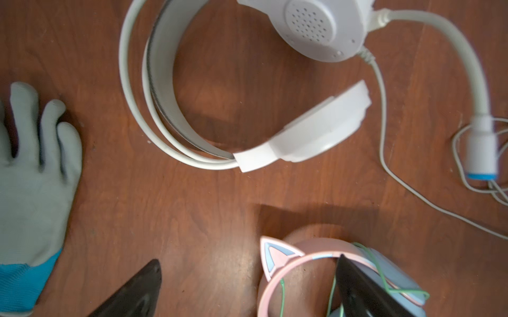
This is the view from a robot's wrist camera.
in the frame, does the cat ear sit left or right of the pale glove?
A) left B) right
B
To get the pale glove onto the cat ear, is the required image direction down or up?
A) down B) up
A
